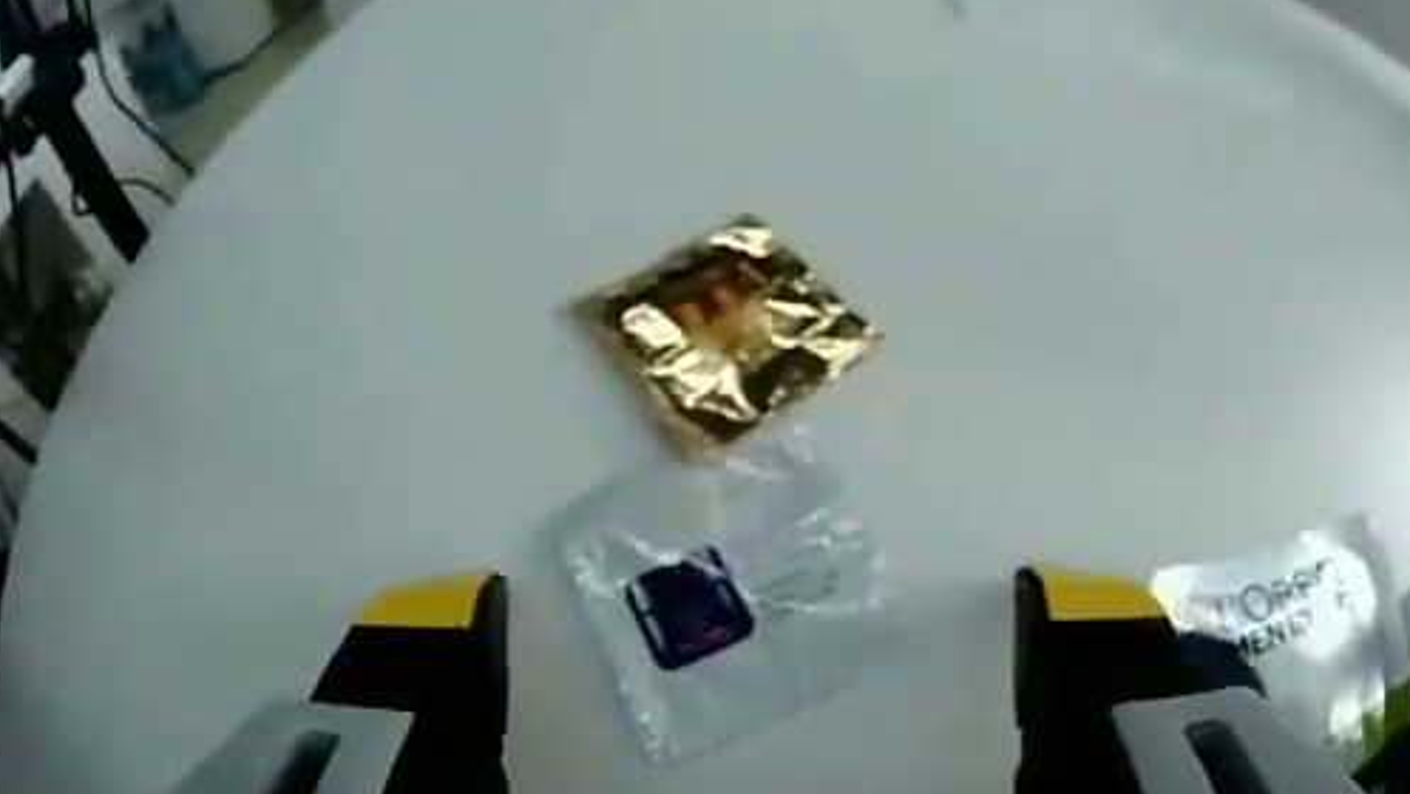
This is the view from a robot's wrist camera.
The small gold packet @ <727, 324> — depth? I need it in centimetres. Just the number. 16.5
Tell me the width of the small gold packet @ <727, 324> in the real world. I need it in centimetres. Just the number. 5.8
